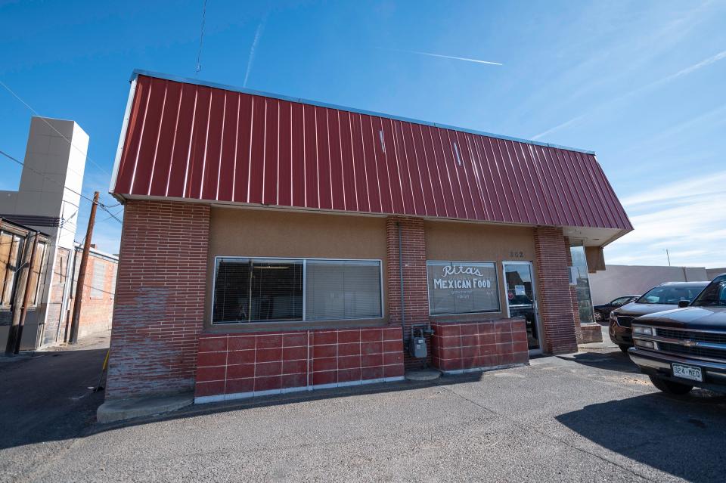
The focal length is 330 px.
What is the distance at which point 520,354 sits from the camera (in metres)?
8.10

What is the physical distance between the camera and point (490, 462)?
3604mm

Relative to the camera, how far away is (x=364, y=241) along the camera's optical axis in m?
7.95

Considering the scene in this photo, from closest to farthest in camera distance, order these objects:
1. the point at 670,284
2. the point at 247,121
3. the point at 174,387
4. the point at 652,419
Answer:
the point at 652,419
the point at 174,387
the point at 247,121
the point at 670,284

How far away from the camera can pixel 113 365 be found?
578cm

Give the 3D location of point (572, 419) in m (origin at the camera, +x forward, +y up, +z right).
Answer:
(4.71, -2.54, 2.98)

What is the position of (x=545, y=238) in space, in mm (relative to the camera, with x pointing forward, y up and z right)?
(9805, 90, 5405)

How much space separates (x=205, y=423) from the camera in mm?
4891

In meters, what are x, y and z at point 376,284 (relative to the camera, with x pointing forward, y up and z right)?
(7.92, -1.03, 0.32)

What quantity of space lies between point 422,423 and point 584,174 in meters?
9.72

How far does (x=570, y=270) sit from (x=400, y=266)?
7.02 m

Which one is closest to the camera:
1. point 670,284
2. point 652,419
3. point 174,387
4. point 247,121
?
point 652,419

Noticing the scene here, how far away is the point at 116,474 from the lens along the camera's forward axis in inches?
141

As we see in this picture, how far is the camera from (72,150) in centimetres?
1533

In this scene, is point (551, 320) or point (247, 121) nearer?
point (247, 121)

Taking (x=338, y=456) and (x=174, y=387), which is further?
(x=174, y=387)

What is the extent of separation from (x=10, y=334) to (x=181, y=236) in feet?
38.2

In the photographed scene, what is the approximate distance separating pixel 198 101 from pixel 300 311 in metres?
5.01

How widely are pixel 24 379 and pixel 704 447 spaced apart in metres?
13.3

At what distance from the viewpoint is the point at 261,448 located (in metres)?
4.08

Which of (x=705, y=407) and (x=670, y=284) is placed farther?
(x=670, y=284)

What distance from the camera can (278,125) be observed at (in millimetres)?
7508

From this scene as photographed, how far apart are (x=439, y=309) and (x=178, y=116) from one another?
738 cm
